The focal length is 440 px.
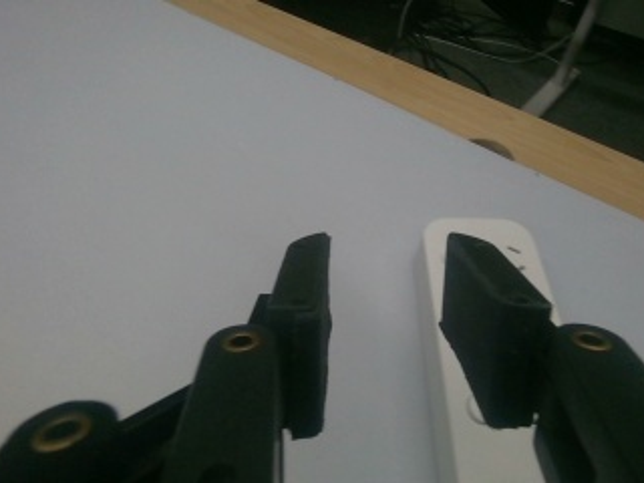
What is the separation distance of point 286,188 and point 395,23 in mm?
1674

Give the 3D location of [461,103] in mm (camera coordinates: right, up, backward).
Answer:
(132, 130, -407)

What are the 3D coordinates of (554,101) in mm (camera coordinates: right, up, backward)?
(778, 468, -1424)

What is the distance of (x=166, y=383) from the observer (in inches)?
9.22

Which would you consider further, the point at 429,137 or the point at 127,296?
the point at 429,137

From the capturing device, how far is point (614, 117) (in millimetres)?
1382

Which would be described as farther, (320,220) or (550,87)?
(550,87)

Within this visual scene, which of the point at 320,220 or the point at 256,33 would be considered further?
the point at 256,33

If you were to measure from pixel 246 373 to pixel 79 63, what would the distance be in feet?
1.495

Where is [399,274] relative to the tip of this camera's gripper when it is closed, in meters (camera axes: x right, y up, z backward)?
(0.036, -0.015, -0.164)

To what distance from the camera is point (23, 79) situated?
401 mm

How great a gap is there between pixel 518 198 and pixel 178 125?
27.4cm

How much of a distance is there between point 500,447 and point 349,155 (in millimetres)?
228

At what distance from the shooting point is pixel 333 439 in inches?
8.56

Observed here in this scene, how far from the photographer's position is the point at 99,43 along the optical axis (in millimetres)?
442

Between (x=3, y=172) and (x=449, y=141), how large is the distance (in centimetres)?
34.1

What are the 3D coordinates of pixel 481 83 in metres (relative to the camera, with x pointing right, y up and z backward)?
(0.558, 0.551, -1.496)

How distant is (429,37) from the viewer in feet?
5.501

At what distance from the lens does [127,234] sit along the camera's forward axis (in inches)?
11.60

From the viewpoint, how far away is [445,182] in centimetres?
32.5

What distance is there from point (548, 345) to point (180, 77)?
1.352 feet

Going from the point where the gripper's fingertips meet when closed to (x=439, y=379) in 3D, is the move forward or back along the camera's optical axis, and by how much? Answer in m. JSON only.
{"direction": "forward", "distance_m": 0.099}

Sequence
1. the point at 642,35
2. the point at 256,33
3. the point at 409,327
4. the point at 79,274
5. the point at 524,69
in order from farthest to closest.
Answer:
the point at 524,69, the point at 642,35, the point at 256,33, the point at 79,274, the point at 409,327

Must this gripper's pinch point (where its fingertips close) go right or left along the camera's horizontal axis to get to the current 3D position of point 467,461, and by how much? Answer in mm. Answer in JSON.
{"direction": "right", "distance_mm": 49}

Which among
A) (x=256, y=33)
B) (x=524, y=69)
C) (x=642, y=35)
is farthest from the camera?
(x=524, y=69)

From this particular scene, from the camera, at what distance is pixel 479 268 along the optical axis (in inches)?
3.28

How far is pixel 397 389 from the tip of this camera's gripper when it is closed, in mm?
143
